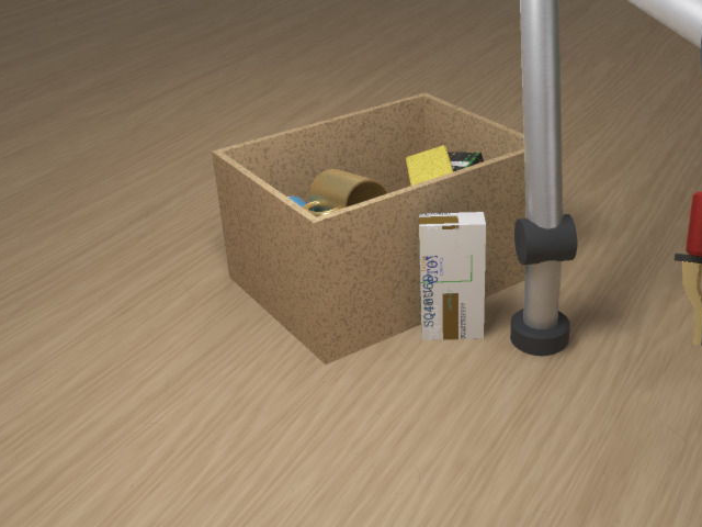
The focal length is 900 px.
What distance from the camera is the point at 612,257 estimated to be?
4.778 ft

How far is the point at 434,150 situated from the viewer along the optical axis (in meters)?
1.362

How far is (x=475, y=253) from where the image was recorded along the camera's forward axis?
47.59 inches

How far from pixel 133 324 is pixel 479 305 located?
20.44 inches

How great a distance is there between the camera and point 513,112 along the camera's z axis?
2.049 meters

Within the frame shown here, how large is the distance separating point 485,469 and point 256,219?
1.601ft

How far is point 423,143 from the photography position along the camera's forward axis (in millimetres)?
1568

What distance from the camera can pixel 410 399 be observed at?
1170mm

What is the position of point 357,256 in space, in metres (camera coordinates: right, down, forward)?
(0.008, -0.009, 1.199)

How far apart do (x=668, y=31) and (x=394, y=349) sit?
67.57 inches

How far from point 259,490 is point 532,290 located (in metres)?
0.446

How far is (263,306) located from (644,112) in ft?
3.567

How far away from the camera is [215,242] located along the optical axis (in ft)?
5.180

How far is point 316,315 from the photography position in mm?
1220

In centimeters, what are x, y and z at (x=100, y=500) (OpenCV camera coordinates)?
(-28.7, 27.1, 104.3)

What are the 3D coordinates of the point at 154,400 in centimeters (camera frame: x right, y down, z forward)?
(-26.0, 18.0, 120.0)

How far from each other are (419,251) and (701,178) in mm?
732

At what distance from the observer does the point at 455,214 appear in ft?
3.983
